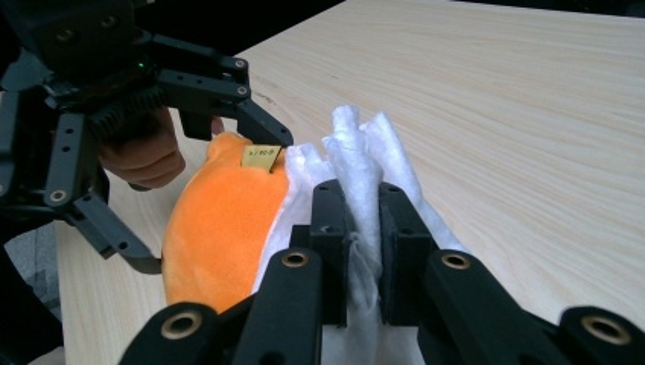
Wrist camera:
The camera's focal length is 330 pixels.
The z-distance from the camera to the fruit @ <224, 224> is 12 cm.
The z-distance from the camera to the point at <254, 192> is 12 cm.
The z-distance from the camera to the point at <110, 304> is 24 cm.
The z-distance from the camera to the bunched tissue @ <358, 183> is 10 cm.
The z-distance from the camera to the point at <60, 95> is 15 cm.
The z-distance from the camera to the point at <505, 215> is 22 cm.
